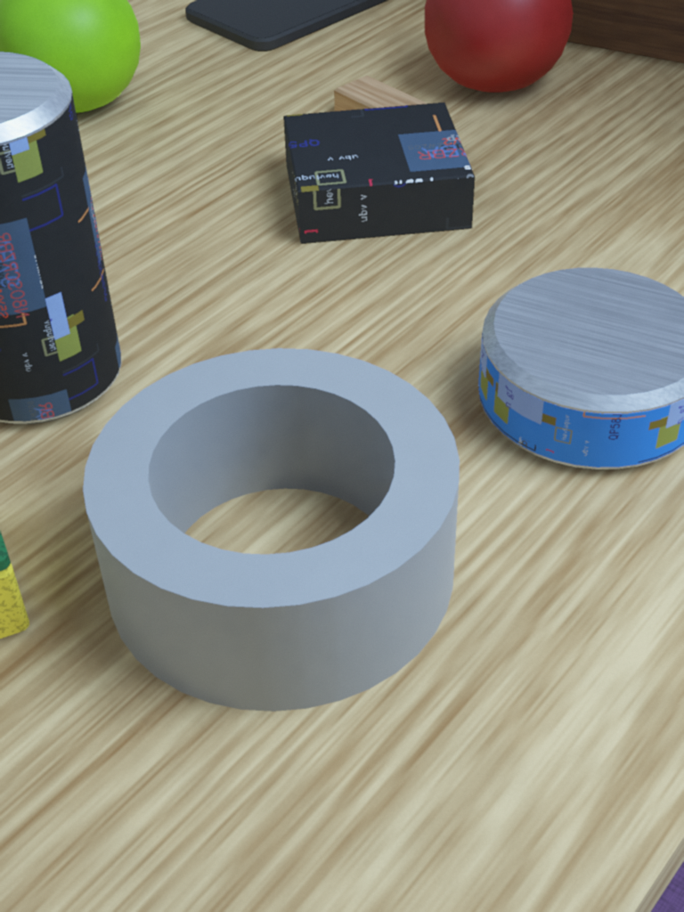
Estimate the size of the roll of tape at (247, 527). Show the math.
True size ~ 10.9 cm
Edges: (89, 521), (455, 537)
Size in pixels = sqrt((455 - 89)**2 + (537 - 521)**2) = 366 px
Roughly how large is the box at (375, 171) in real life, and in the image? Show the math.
True size ~ 8.2 cm
Edges: (289, 180), (469, 163)
Size in pixels = sqrt((469 - 289)**2 + (180 - 163)**2) = 181 px
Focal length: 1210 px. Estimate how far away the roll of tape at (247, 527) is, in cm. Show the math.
Depth = focal length * true size / size in pixels = 1210 * 10.9 / 366 = 36.0 cm
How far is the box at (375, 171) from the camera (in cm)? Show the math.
Depth = focal length * true size / size in pixels = 1210 * 8.2 / 181 = 54.8 cm
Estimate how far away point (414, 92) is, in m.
0.658
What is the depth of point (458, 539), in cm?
41.4
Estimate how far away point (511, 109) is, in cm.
64.0
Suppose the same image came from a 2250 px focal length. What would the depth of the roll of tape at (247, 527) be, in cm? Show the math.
Depth = focal length * true size / size in pixels = 2250 * 10.9 / 366 = 67.0 cm
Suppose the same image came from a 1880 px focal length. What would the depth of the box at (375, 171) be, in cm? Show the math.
Depth = focal length * true size / size in pixels = 1880 * 8.2 / 181 = 85.2 cm
